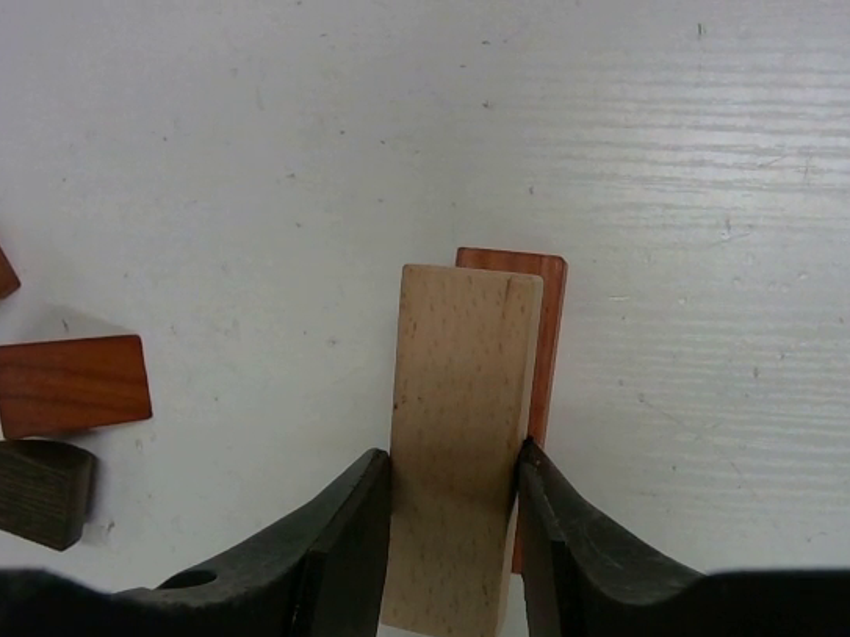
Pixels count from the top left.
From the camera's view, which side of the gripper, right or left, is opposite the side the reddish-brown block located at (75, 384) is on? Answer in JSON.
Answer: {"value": "right"}
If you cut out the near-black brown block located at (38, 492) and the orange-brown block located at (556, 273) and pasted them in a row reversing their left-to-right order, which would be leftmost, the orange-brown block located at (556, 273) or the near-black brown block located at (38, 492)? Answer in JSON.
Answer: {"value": "the orange-brown block"}
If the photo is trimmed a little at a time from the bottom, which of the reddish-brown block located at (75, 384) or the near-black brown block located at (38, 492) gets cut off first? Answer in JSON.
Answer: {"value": "the near-black brown block"}
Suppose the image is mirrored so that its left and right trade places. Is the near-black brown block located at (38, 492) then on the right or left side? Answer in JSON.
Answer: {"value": "right"}
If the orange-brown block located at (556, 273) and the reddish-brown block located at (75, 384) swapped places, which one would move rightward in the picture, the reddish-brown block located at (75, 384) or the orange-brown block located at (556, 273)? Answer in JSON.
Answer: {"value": "the reddish-brown block"}
